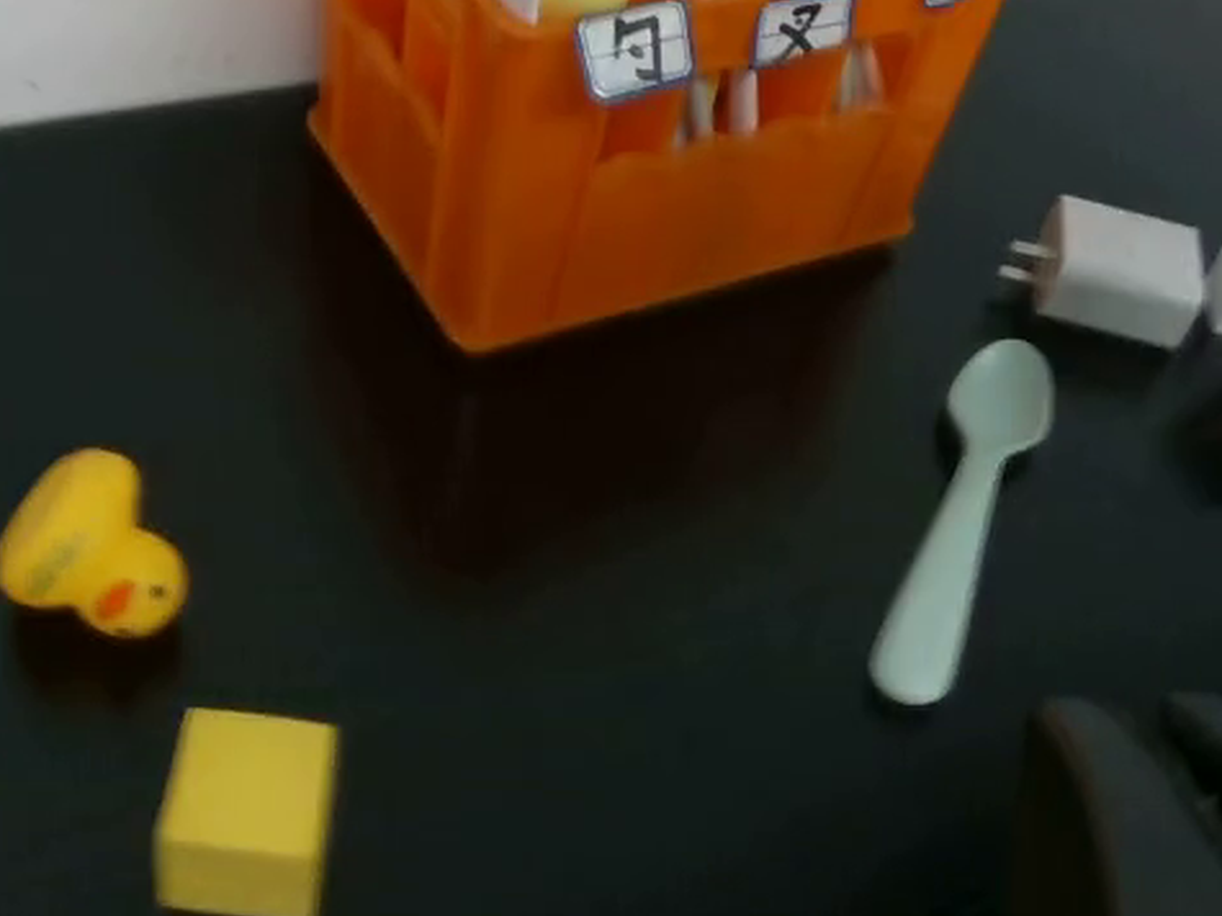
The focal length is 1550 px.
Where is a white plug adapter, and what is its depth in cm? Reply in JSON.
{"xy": [1117, 271], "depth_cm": 60.8}
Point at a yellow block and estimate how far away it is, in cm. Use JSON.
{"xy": [248, 791], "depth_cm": 38.6}
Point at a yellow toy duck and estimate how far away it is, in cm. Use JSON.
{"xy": [75, 551], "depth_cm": 42.9}
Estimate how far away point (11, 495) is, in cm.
48.3
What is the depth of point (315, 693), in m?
0.45
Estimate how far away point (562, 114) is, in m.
0.48
